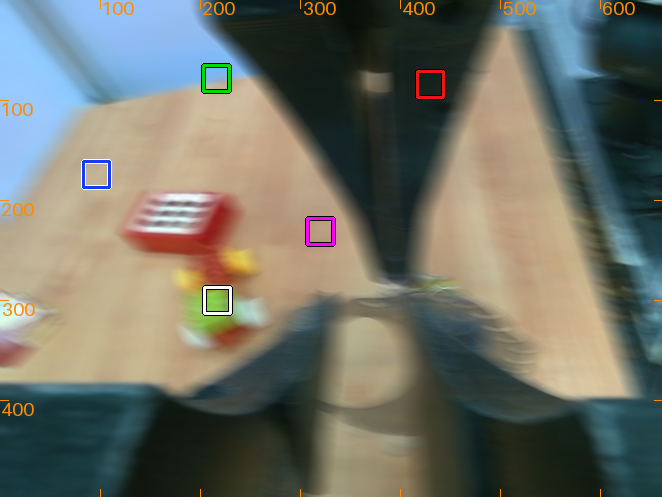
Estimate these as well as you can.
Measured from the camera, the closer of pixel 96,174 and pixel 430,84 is pixel 430,84.
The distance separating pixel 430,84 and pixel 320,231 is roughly 14.6 in.
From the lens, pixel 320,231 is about 18.4 in away.
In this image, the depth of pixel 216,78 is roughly 30.9 in.
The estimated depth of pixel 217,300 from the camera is 15.4 in.
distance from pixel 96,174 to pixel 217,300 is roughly 14.7 in
